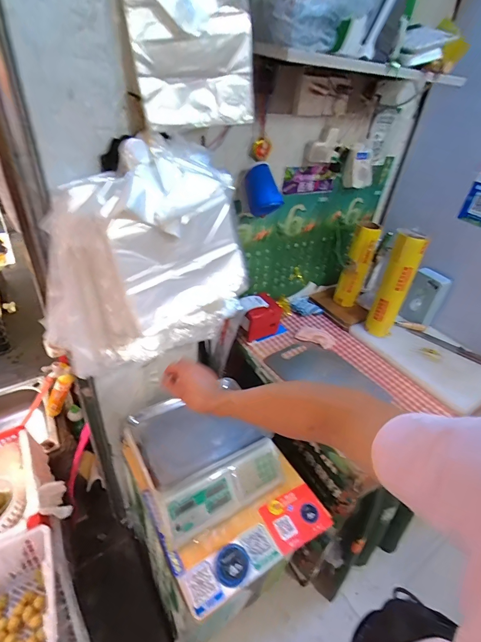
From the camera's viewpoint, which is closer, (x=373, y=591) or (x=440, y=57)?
(x=440, y=57)

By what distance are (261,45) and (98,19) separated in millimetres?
321

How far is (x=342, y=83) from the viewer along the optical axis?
829 mm

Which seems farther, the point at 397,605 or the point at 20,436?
the point at 20,436

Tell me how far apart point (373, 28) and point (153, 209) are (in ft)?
1.81

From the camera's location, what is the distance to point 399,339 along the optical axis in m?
1.22

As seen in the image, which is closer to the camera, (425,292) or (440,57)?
(440,57)

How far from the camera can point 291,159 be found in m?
0.98

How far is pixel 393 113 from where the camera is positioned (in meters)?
1.05

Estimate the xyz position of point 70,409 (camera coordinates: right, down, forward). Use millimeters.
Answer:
(-732, 381, 1457)

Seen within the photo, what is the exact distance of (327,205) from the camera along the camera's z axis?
116.6 centimetres

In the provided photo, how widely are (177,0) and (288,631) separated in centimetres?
176.6

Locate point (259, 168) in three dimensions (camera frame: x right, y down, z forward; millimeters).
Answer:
(49, -397, 884)

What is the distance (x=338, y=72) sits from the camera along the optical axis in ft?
2.55

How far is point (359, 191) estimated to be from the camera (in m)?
1.19

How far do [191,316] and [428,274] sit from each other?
897mm

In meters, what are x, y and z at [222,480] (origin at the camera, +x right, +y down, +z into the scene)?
(-0.047, 0.405, 0.861)

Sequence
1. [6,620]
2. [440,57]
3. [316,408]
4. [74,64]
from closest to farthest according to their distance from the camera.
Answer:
[316,408], [74,64], [440,57], [6,620]

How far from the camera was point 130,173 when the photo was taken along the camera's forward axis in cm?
58.1

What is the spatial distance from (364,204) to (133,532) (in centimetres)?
156.1

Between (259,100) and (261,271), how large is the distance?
504 millimetres

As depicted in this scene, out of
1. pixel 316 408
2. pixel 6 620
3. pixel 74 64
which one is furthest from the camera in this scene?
pixel 6 620

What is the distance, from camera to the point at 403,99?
3.351ft
